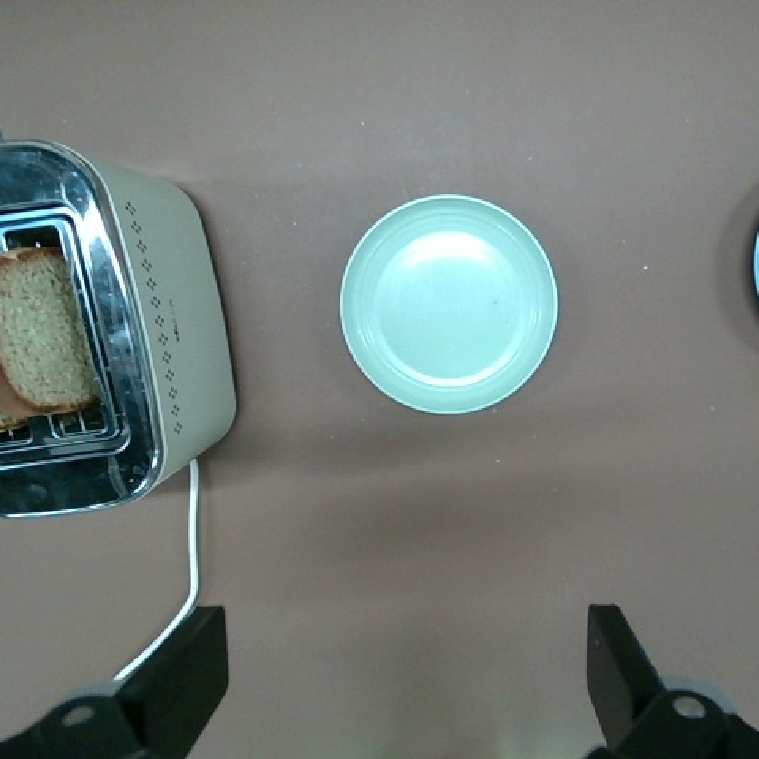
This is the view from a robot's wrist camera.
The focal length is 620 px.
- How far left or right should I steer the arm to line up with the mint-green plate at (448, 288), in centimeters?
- 1.0 centimetres to the right
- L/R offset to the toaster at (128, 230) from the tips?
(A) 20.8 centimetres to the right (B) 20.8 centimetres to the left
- (B)
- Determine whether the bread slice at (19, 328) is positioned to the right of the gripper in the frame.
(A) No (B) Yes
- (A)
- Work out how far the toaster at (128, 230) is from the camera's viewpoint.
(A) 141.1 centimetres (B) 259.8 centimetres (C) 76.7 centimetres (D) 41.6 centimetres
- (D)
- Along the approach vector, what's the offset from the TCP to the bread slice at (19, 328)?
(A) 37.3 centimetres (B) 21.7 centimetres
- (B)
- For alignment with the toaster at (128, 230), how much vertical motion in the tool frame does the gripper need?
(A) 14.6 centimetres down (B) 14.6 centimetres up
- (B)
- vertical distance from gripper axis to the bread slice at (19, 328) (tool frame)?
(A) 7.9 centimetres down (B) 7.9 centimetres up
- (B)
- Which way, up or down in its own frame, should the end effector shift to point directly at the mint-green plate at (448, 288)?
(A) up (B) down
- (A)
